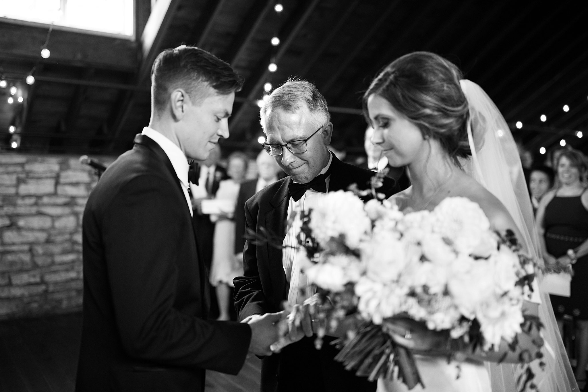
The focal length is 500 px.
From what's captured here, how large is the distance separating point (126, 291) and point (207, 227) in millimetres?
4819

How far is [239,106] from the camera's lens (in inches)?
290

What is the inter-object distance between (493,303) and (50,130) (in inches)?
264

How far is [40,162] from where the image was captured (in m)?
6.47

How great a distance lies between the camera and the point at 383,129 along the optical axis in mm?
1667

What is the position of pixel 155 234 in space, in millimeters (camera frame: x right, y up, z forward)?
(-379, -106, 1370)

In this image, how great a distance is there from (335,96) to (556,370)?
6670 mm

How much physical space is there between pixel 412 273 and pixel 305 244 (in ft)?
1.05

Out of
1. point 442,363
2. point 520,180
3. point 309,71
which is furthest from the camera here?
point 309,71

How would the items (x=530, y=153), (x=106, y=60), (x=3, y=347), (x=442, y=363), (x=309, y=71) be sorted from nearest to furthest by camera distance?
(x=442, y=363), (x=3, y=347), (x=106, y=60), (x=309, y=71), (x=530, y=153)

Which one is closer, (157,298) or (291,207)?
(157,298)

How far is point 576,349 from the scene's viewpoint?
171 inches

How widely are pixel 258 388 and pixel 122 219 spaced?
125 inches

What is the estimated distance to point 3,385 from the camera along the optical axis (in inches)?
162

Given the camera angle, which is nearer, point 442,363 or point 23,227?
point 442,363

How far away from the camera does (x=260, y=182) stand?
18.5 ft

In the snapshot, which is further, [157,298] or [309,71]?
[309,71]

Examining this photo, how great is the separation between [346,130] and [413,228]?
7.65 meters

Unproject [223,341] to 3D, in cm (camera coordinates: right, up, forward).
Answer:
(-21, -43, 148)

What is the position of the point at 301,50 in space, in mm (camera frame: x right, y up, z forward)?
(100, 2064, 7141)

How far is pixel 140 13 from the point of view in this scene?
627cm

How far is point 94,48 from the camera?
600 centimetres

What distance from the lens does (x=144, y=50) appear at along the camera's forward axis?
612 cm
